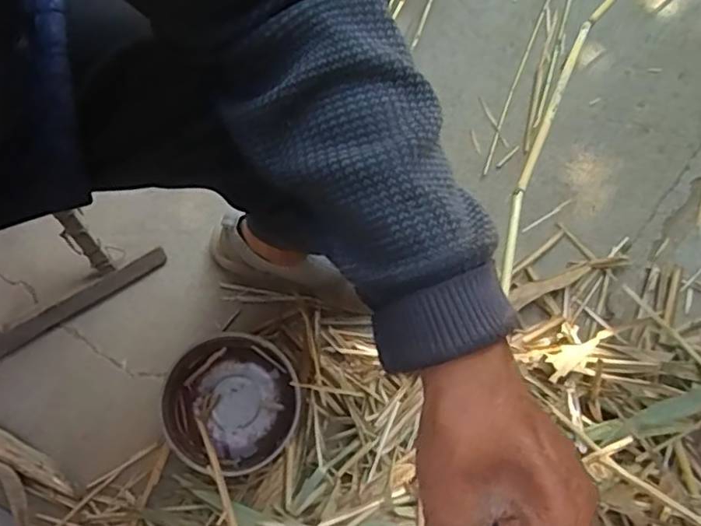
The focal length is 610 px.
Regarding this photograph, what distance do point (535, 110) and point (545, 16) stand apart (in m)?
0.176

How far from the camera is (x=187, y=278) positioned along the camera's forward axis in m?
0.839

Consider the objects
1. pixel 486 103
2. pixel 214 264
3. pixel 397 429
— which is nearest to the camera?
pixel 397 429

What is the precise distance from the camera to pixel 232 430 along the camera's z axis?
77.4 cm

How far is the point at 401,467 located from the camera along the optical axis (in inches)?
27.65

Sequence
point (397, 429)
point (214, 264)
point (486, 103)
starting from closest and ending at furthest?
1. point (397, 429)
2. point (214, 264)
3. point (486, 103)

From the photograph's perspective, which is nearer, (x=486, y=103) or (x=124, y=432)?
(x=124, y=432)

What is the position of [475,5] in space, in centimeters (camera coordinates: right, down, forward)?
(20.4, -42.0, 99.5)

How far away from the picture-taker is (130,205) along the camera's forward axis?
839mm

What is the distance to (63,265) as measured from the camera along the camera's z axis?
0.812m

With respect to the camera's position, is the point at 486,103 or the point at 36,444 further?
the point at 486,103

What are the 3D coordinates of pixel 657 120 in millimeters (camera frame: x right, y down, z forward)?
(465, -215, 923)

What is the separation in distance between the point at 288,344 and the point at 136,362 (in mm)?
199

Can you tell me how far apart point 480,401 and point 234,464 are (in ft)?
1.757

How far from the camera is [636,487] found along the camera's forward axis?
66.0 cm

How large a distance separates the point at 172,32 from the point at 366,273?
6.00 inches

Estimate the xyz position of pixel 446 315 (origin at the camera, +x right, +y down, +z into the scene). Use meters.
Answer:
(0.042, 0.023, 0.266)

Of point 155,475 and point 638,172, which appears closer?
point 155,475

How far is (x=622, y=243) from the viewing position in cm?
86.4

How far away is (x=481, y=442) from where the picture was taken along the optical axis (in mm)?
260

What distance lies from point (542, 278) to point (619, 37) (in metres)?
0.446

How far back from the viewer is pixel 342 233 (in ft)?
0.984

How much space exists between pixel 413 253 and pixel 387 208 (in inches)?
0.94
